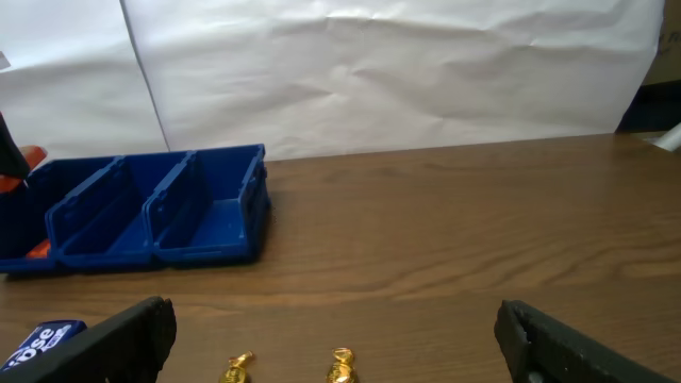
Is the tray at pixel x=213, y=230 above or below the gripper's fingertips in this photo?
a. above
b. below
a
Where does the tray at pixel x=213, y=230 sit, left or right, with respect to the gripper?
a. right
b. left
b
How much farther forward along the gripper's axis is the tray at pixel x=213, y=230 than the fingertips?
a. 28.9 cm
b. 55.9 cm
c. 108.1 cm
a
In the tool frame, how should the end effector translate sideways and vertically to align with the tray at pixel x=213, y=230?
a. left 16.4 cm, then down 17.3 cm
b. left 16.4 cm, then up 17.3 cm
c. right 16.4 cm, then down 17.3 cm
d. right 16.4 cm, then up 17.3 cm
a
